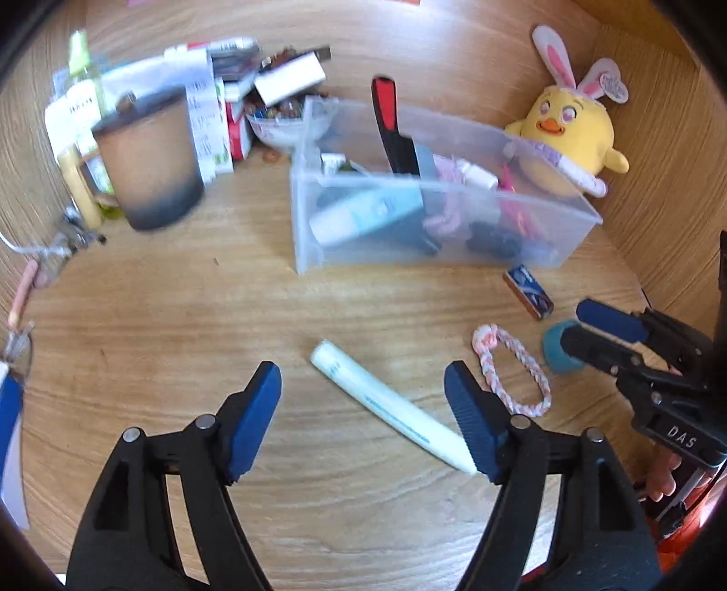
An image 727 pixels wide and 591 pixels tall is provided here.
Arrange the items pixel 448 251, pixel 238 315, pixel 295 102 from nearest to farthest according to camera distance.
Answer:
1. pixel 238 315
2. pixel 448 251
3. pixel 295 102

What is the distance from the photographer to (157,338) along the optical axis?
0.477 ft

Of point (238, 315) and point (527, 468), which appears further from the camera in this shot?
point (238, 315)

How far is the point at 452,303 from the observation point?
19.4 cm

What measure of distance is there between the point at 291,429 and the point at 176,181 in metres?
0.210

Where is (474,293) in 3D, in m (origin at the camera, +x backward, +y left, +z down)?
(-0.202, -0.084, 0.000)

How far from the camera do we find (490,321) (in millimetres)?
188

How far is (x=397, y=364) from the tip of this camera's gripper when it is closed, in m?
0.037

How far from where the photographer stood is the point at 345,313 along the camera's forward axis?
0.178m

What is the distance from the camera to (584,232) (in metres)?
0.191

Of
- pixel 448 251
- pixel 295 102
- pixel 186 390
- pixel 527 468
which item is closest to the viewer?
pixel 527 468

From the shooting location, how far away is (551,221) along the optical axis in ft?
0.579

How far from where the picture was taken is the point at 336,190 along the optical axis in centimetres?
14.1

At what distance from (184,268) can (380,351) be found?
15.7cm

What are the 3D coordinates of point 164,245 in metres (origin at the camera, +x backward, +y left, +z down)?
(-0.192, 0.170, -0.042)

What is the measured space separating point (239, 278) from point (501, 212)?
18.7cm

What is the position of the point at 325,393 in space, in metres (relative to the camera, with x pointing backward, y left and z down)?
(-0.145, 0.021, 0.054)

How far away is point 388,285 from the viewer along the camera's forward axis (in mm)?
195

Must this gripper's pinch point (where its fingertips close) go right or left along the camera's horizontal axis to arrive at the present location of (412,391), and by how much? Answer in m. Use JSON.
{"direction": "right", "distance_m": 0.028}

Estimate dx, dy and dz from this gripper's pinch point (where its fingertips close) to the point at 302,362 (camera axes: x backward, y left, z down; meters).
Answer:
(-0.023, 0.035, 0.004)

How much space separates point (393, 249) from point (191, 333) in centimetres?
14.7

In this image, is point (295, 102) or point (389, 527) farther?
point (295, 102)

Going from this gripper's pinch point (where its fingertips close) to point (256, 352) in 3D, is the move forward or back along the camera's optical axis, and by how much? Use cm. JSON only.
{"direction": "forward", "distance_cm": 2.3}

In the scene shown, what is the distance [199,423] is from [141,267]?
181 mm

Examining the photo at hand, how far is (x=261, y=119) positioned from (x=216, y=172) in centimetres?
7.8

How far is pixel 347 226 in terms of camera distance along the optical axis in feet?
0.546

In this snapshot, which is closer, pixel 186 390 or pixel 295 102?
pixel 186 390
